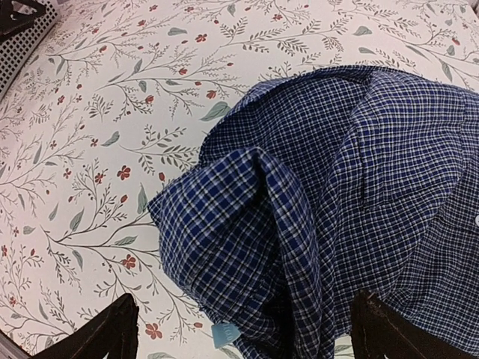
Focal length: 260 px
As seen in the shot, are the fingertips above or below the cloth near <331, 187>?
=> below
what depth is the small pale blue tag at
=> approx. 0.112 m
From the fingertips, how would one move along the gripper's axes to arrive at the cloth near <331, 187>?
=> right by 0.057 m, up by 0.016 m and forward by 0.076 m
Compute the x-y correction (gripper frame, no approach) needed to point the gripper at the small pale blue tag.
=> left by 0.008 m and down by 0.031 m
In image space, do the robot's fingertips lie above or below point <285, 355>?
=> above
